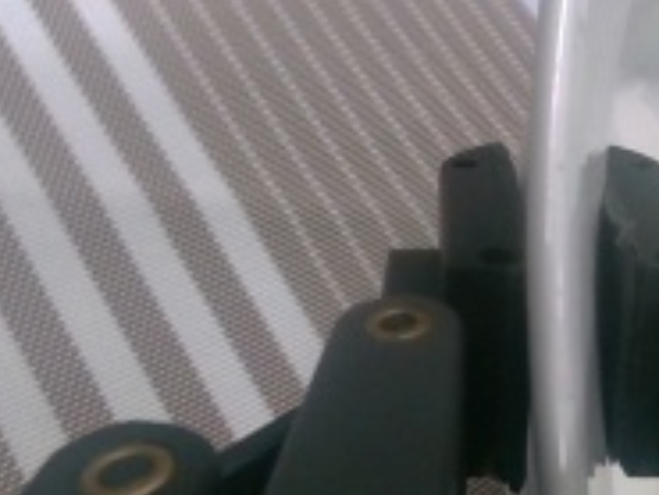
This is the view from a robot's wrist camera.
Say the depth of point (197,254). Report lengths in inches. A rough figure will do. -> 9
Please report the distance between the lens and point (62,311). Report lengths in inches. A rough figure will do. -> 8
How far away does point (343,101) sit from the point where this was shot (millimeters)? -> 266
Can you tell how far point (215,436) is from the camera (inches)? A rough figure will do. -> 8
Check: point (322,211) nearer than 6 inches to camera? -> Nope
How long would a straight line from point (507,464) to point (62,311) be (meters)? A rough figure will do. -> 0.15
